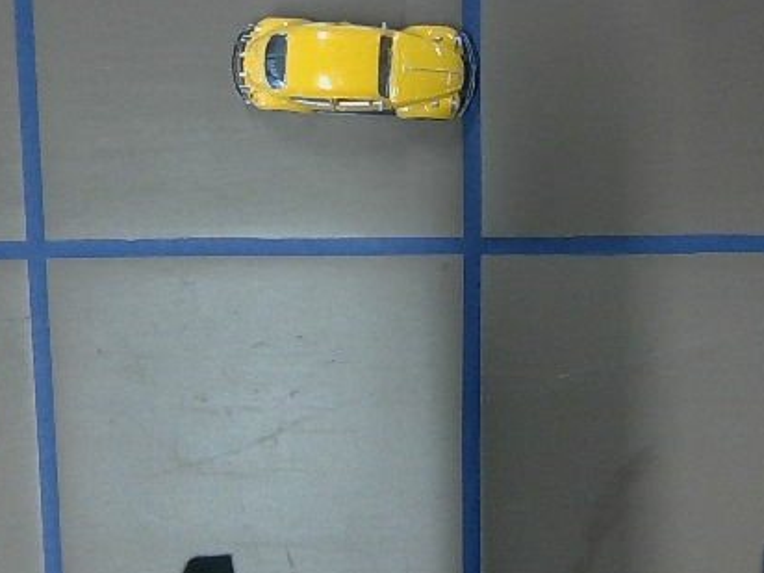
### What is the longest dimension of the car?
13.0 centimetres

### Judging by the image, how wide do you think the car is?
4.4 centimetres

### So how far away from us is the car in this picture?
43.2 centimetres

